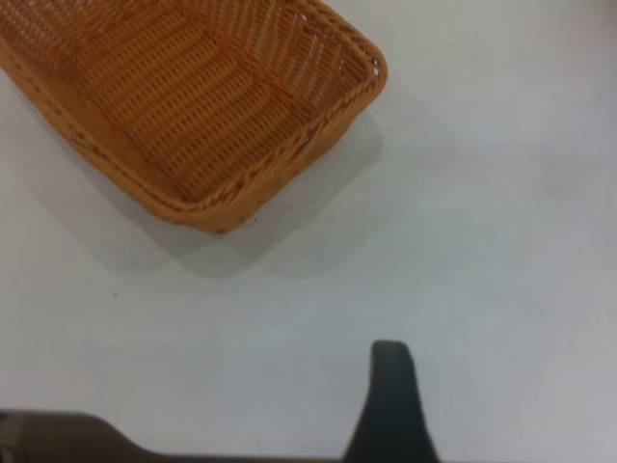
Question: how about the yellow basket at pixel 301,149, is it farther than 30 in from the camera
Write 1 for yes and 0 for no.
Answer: 0

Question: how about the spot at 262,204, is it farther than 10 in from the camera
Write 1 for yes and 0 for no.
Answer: 1

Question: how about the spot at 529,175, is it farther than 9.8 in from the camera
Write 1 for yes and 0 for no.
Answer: 1

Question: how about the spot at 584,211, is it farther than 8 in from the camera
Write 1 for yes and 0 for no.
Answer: 1

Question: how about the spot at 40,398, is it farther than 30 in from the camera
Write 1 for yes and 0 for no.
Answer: 0

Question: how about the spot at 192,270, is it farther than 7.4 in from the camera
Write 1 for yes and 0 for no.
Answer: 1

